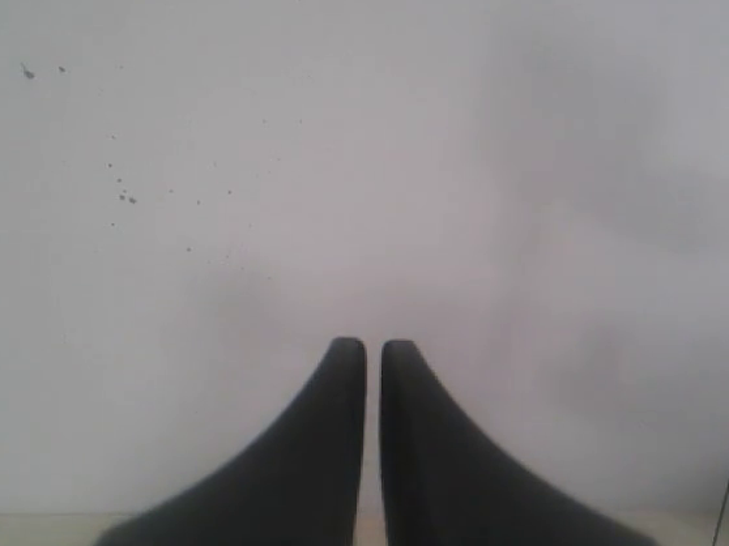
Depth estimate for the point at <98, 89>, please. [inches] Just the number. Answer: 21.9
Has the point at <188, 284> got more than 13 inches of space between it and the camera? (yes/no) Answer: yes
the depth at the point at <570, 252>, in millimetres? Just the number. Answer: 690
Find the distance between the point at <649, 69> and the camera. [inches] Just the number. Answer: 24.8
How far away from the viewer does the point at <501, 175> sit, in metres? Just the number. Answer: 0.653
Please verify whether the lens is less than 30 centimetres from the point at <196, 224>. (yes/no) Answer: no
